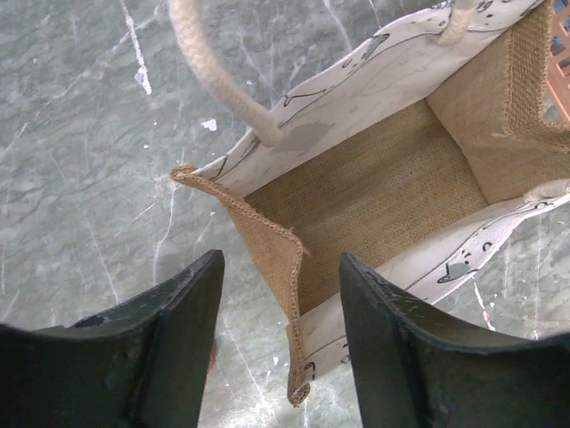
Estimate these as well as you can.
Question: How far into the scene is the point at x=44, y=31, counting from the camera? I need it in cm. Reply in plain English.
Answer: 32.8 centimeters from the camera.

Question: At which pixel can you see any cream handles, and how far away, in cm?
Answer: x=215, y=80, 12.3 centimeters

